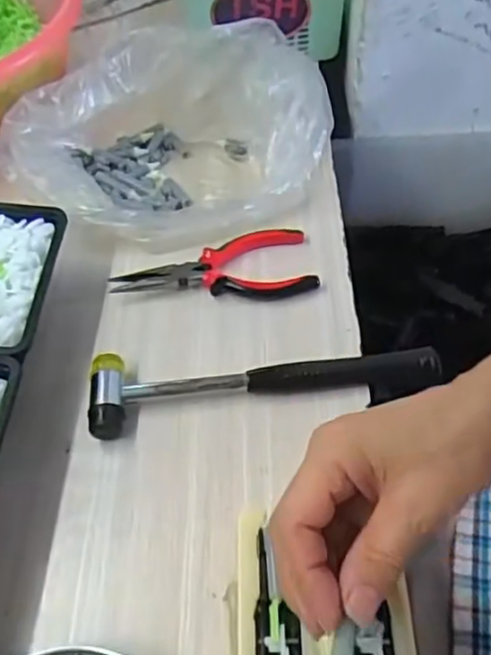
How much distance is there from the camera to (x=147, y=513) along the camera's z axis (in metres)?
0.404

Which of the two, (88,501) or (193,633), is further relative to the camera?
(88,501)

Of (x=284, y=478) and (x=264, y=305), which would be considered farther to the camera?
(x=264, y=305)

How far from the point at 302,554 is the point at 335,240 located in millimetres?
313

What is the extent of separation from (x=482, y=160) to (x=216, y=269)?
0.415m

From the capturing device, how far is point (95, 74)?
1.807 ft

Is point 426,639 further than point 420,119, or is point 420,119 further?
point 420,119

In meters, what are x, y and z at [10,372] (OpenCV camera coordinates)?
(-0.151, 0.029, 0.412)

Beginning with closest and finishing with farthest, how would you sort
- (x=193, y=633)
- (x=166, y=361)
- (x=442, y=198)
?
(x=193, y=633) < (x=166, y=361) < (x=442, y=198)

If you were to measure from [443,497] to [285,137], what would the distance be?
14.97 inches

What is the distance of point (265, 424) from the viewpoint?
1.425 feet

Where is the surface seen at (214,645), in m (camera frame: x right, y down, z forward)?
(-0.017, 0.173, 0.357)

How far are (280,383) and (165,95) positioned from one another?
0.315m

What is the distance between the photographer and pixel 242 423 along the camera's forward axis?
434 millimetres

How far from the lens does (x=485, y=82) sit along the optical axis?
0.690 meters

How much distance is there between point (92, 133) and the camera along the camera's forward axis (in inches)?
24.51

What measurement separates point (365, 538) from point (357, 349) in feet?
0.672

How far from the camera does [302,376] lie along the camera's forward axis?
453 mm

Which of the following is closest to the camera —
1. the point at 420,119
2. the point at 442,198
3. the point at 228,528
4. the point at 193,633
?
the point at 193,633

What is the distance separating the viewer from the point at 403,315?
2.515 feet

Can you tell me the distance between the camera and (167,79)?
58.9 cm

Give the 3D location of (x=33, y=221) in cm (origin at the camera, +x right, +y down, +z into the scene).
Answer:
(-16.5, -8.2, 49.5)

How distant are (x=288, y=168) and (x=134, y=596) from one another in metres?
0.366
